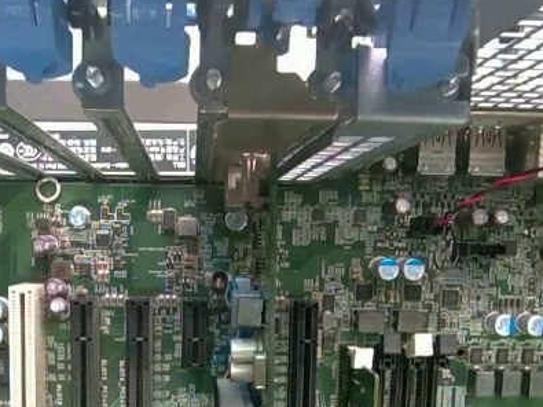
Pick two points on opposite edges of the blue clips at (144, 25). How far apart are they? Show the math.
True size ≈ 1.1 cm
Endpoints: (108, 26), (184, 25)
Apparent size = √((184 - 108)² + (26 - 25)²) = 76 px
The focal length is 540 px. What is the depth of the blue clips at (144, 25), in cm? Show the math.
Depth = focal length · true size / apparent size = 540 · 1.1 / 76 = 7.8 cm
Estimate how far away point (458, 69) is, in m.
0.091
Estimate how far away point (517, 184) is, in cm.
20.2
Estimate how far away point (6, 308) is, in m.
0.199
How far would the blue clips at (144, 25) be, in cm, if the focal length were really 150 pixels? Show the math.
Depth = focal length · true size / apparent size = 150 · 1.1 / 76 = 2.2 cm
